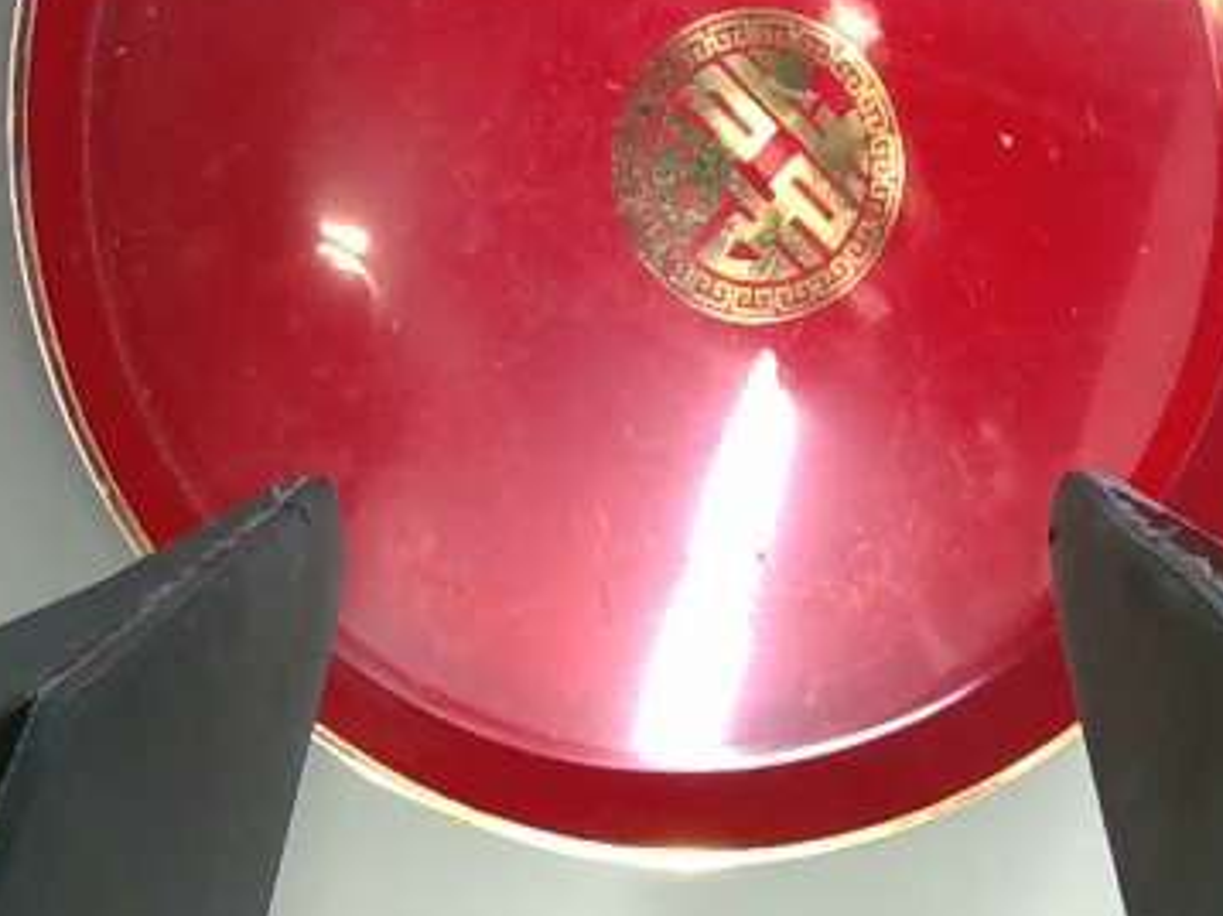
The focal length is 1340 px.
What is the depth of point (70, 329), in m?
0.246
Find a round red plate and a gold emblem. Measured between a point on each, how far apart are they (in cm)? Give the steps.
Round red plate: at (691, 213), depth ≈ 29.6 cm
Gold emblem: at (760, 172), depth ≈ 30.1 cm
Difference across the image ≈ 1.8 cm
Depth difference = 30.1 − 29.6 = 0.5 cm
Distance = √(difference across the image² + depth difference²) = √(1.8² + 0.5²) = 1.9 cm
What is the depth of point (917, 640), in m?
0.324
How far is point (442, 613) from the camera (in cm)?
28.8
